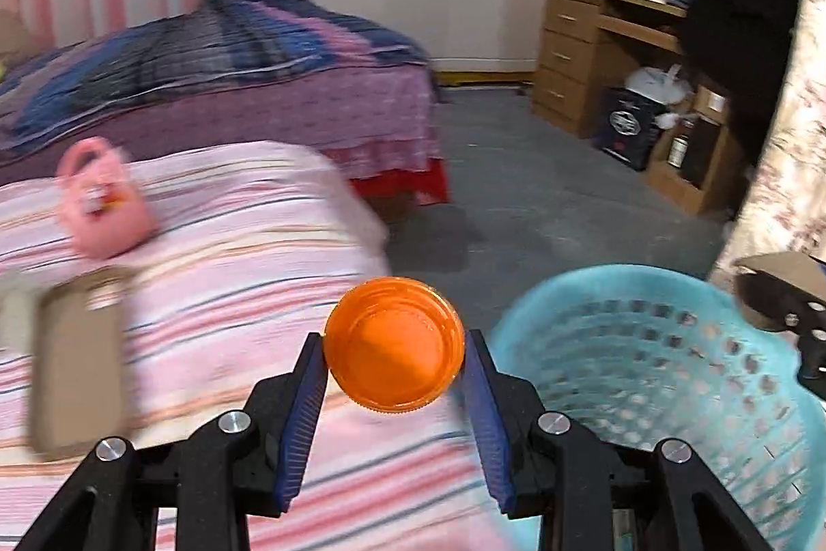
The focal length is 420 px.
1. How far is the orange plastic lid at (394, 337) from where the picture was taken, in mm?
116 mm
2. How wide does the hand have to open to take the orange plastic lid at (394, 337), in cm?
4 cm
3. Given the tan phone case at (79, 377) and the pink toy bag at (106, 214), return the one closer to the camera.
The tan phone case
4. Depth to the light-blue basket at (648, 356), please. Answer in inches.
12 in
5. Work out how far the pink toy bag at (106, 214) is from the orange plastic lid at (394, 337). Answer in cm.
25 cm
